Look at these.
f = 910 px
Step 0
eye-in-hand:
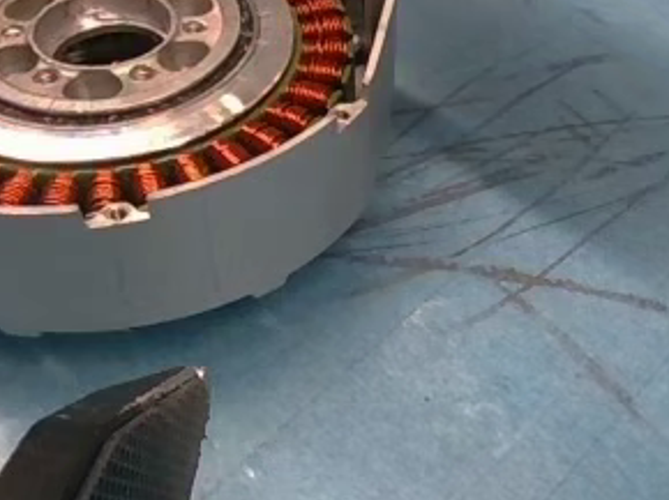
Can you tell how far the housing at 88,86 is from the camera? 144 millimeters.
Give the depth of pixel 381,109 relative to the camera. 142 millimeters.
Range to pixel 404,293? 148 millimeters.
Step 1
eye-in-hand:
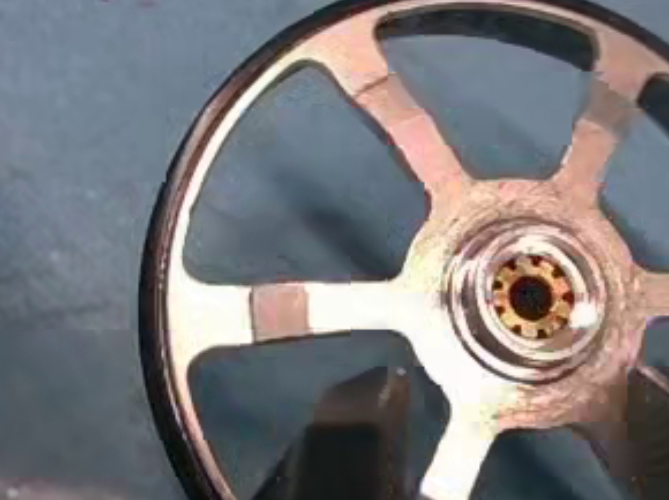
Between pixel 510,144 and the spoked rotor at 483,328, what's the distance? 65 millimeters.
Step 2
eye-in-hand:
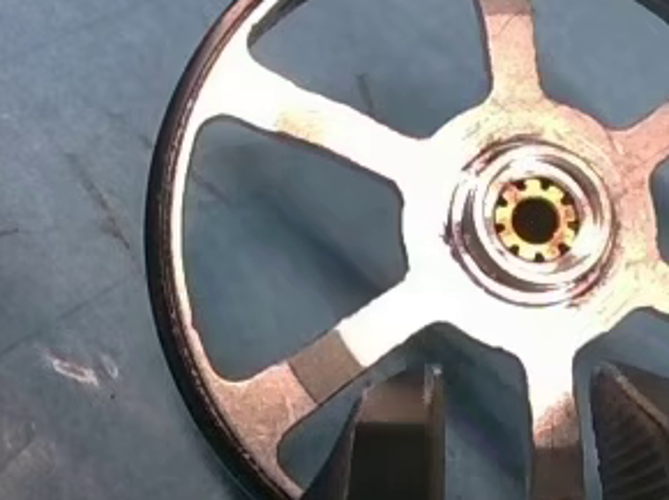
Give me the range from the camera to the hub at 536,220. 104 millimeters.
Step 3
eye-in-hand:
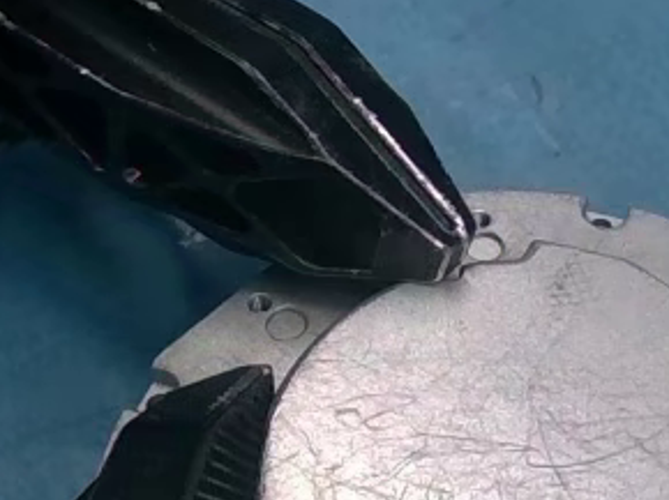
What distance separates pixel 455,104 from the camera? 179 millimeters.
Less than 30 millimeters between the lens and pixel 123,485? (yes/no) No.
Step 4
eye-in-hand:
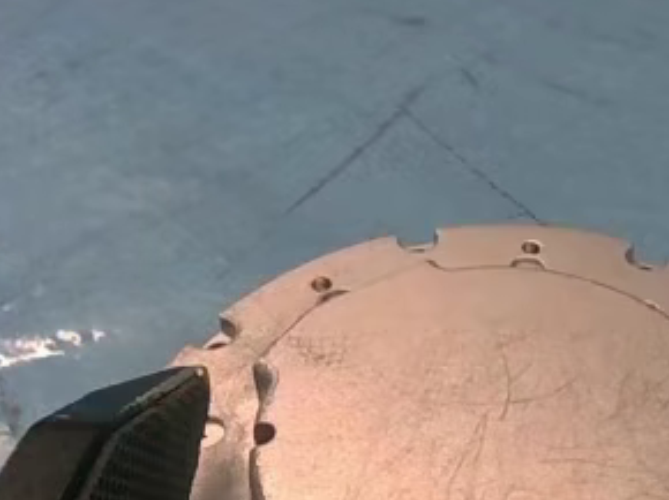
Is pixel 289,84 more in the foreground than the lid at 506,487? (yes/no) No.
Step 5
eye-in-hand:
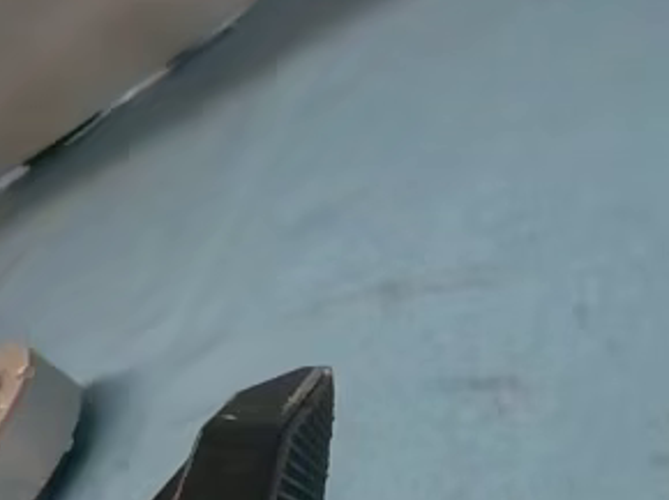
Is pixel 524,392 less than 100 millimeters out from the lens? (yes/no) No.
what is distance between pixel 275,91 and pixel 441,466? 344 millimeters.
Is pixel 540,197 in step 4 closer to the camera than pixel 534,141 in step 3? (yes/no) No.
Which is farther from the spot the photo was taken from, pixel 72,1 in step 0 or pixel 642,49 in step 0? Pixel 642,49 in step 0.
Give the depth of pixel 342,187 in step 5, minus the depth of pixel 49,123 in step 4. 110 millimeters.
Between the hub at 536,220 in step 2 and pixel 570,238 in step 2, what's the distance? 5 millimeters.
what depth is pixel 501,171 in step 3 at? 169 millimeters.
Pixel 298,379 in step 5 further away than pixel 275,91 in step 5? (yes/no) No.
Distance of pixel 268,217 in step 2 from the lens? 130 millimeters.
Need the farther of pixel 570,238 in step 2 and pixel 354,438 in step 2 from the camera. Pixel 570,238 in step 2.
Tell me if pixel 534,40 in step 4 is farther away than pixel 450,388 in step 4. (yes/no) Yes.
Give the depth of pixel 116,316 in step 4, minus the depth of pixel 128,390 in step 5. -189 millimeters.
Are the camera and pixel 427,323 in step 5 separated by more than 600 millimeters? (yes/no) No.
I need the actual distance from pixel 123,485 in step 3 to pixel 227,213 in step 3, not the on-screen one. 40 millimeters.
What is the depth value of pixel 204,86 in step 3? 102 millimeters.
